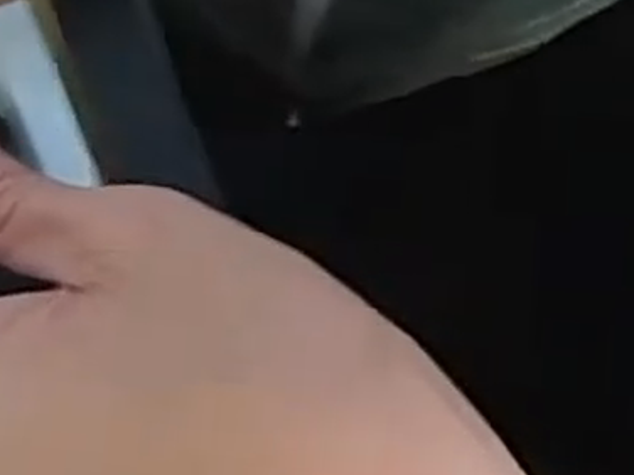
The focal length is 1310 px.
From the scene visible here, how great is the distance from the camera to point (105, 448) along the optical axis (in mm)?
246

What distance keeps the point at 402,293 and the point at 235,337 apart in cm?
19.6

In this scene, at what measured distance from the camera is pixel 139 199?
0.259 metres

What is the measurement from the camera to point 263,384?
24.9 cm

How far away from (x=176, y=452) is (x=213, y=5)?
310 mm

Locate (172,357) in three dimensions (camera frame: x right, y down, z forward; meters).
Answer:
(-0.027, 0.023, 0.247)

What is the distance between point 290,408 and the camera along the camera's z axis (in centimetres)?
24.9

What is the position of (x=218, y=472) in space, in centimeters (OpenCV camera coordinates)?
(-1.9, 4.5, 24.8)

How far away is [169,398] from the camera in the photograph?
0.246 m

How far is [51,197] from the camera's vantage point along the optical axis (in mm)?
263

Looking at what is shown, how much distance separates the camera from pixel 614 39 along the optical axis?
1.553 feet

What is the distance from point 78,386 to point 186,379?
20 mm

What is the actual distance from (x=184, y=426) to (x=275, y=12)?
31.7 cm

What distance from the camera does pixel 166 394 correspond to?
9.69 inches

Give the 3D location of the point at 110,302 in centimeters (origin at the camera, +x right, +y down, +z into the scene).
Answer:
(-3.9, 1.2, 24.7)

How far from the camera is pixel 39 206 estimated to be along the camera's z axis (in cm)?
26.3
